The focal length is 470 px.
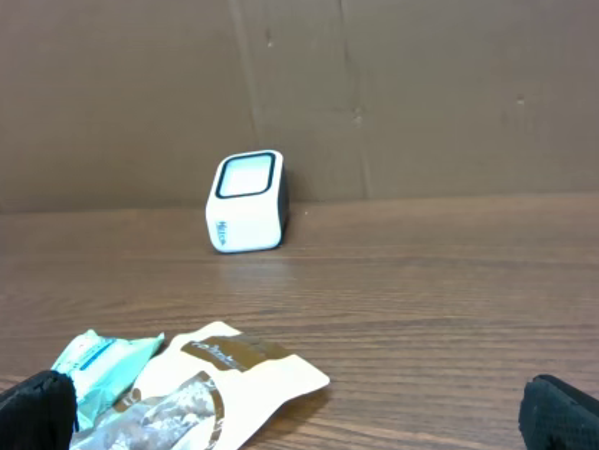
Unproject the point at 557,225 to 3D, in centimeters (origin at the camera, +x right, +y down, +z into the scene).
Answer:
(27.7, 0.1, 49.6)

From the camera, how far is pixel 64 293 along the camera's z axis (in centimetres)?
56.0

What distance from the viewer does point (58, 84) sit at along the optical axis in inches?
29.25

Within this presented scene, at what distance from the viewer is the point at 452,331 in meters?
0.378

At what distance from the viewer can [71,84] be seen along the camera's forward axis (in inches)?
28.92

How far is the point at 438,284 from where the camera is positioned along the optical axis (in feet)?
1.443

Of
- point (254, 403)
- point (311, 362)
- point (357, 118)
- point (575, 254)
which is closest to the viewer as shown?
point (254, 403)

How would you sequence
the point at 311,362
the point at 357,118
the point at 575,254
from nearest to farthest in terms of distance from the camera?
1. the point at 311,362
2. the point at 575,254
3. the point at 357,118

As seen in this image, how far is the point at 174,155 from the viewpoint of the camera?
730 millimetres

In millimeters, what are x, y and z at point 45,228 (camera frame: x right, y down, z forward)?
(-428, 6, 786)

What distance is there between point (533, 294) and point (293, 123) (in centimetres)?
37.7

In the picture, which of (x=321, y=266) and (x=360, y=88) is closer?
(x=321, y=266)

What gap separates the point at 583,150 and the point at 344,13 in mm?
323

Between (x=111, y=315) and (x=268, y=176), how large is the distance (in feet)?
0.787

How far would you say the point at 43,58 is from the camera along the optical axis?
729 mm

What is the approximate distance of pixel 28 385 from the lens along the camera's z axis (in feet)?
0.269

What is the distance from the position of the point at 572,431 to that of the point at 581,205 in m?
0.529

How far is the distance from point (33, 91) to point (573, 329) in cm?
82.4

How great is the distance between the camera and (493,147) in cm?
56.9

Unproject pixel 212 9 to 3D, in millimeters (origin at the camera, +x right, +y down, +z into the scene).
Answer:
(-113, -280, 606)

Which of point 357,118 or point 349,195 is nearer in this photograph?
point 357,118

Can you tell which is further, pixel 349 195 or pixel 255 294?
pixel 349 195

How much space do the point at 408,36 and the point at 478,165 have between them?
0.589 feet
